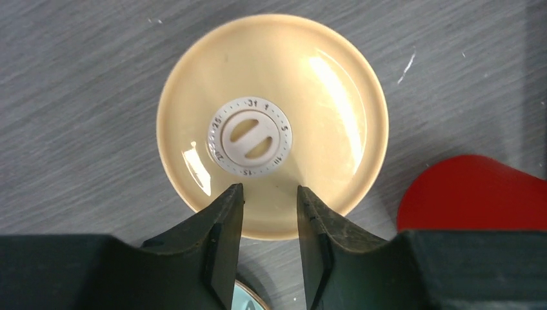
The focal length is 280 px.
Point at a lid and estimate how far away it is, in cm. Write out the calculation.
Position in the image: (272, 110)
Edge pixels: (171, 72), (376, 178)
Size in the image = √((376 - 171)² + (178 - 72)²) = 231 px
True size ≈ 11.4 cm
Depth = focal length × true size / size in the image = 280 × 11.4 / 231 = 13.8 cm
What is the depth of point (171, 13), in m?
0.185
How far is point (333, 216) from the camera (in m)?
0.099
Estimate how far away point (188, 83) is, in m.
0.130
